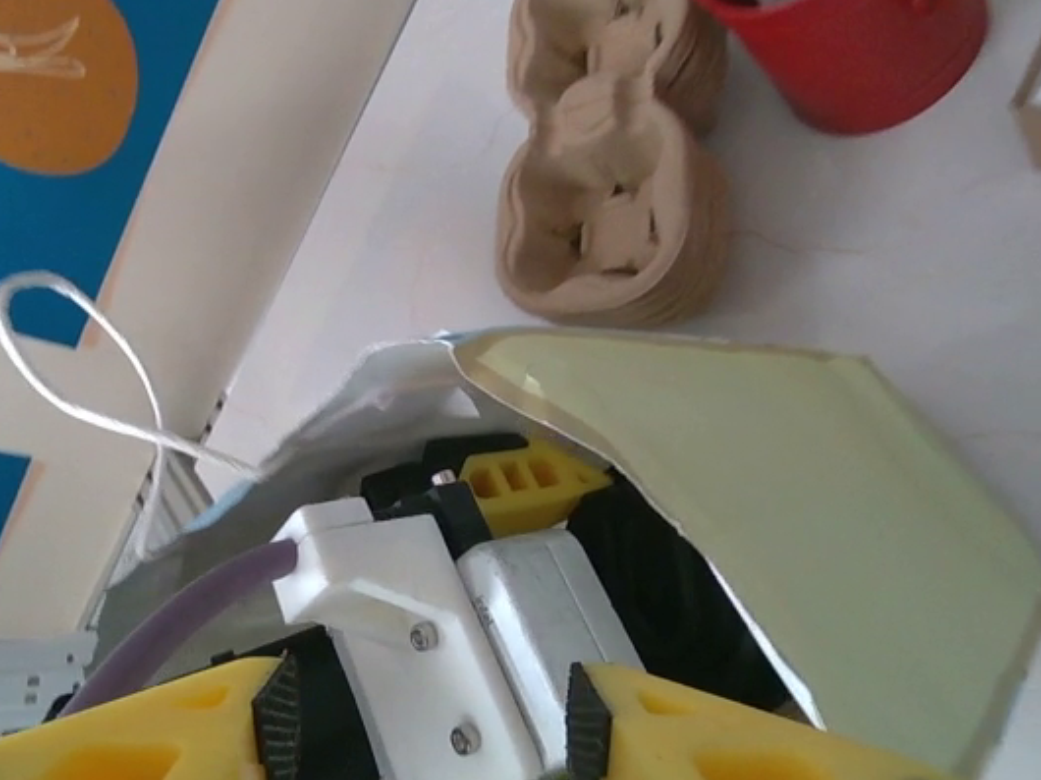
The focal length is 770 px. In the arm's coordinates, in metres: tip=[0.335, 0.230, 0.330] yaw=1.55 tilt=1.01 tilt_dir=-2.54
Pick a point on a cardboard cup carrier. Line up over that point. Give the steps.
Cardboard cup carrier: pixel (613, 205)
Spot straight below the gripper: (957, 664)
Error right in the image ≈ -0.110 m
Error up in the image ≈ 0.237 m
Image right, in the arm's axes = (cos(yaw), sin(yaw)) = (cos(1.55), sin(1.55)) = (0.021, 1.000)
Image up, in the arm's axes = (-sin(yaw), cos(yaw)) = (-1.000, 0.021)
Move = error right × image right + error up × image up = -0.110 × (0.021, 1.000) + 0.237 × (-1.000, 0.021) = (-0.239, -0.105) m
New position = tip + move = (0.335, 0.230) + (-0.239, -0.105) = (0.096, 0.125) m
Length of the move = √((-0.239)² + (-0.105)²) = 0.261 m
Already lined up (within 0.02 m)? 0.261 ≥ 0.02, so no
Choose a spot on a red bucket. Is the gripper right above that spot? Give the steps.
Red bucket: pixel (839, 28)
Spot straight below the gripper: (957, 664)
Error right in the image ≈ 0.016 m (measured in the arm's xy plane; from this camera angle, the point appears left of the landing spot)
Error up in the image ≈ 0.248 m
Image right, in the arm's axes = (cos(yaw), sin(yaw)) = (cos(1.55), sin(1.55)) = (0.021, 1.000)
Image up, in the arm's axes = (-sin(yaw), cos(yaw)) = (-1.000, 0.021)
Move = error right × image right + error up × image up = 0.016 × (0.021, 1.000) + 0.248 × (-1.000, 0.021) = (-0.248, 0.021) m
New position = tip + move = (0.335, 0.230) + (-0.248, 0.021) = (0.087, 0.251) m
Length of the move = √((-0.248)² + 0.021²) = 0.249 m
Lined up (within 0.02 m)? 0.249 ≥ 0.02, so no
